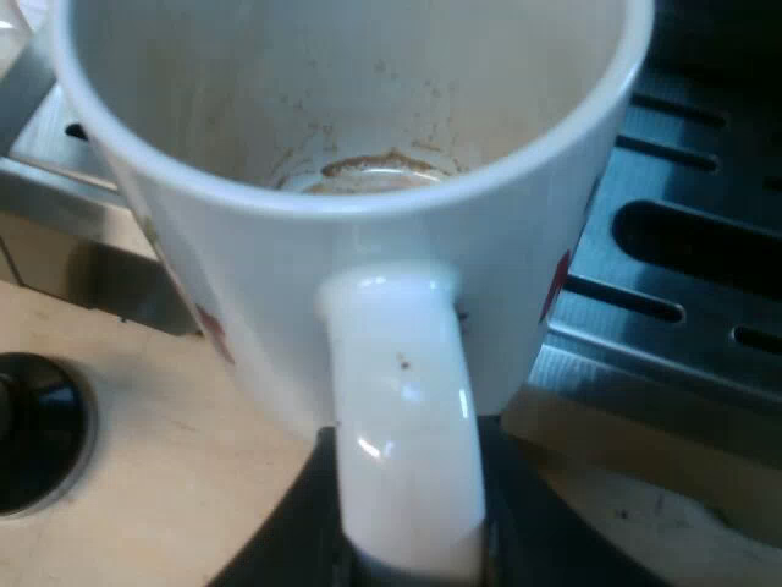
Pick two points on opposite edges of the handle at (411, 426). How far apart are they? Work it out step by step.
Physical size ≈ 1.6 cm
Opposite edges: (336, 434), (476, 420)
Size in the image = √((476 - 336)² + (434 - 420)²) = 141 px
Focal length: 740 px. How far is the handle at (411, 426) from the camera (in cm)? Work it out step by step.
Depth = focal length · physical size / size in the image = 740 · 1.6 / 141 = 8.4 cm
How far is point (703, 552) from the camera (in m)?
0.22
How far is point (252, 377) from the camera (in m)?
0.13
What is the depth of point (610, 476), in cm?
22.8
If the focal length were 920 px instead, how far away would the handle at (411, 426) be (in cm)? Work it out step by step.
Depth = focal length · physical size / size in the image = 920 · 1.6 / 141 = 10.4 cm
